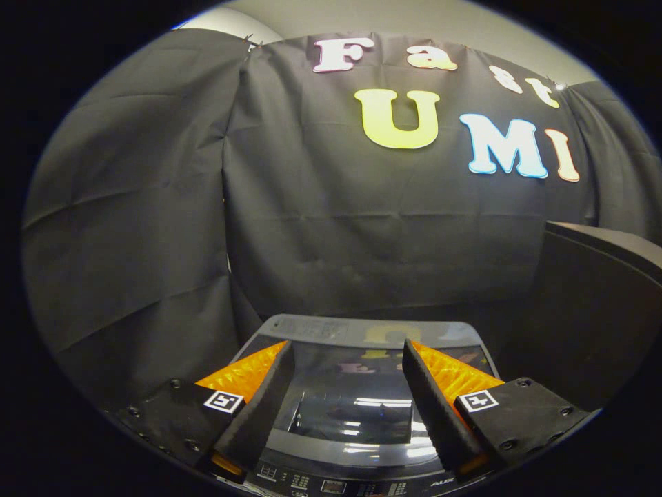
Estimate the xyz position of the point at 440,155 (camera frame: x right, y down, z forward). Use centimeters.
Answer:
(38.5, -39.1, 68.1)

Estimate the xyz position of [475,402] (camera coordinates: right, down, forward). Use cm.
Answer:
(5.4, 6.9, 5.3)

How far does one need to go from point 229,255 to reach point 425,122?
0.90 m

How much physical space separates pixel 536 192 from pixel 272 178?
0.99m

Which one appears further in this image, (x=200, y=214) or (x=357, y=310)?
(x=357, y=310)

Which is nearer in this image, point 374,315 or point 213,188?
point 213,188

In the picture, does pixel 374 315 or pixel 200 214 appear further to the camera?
pixel 374 315

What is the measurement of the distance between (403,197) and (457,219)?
8.60 inches

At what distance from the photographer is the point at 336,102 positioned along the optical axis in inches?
26.83

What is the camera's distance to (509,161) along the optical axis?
596 mm

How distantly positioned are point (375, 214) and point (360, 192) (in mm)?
97

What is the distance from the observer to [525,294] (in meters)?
0.67

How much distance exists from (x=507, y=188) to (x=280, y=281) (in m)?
0.93

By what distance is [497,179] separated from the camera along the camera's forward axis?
631 mm

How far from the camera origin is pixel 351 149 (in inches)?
28.10

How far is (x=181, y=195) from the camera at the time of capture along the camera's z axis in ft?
1.81

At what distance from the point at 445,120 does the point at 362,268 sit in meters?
0.73

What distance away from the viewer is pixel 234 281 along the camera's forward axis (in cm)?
73.7

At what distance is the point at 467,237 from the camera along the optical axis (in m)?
0.71

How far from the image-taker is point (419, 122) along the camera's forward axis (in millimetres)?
669

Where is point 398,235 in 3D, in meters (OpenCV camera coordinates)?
(0.231, -0.052, 0.756)
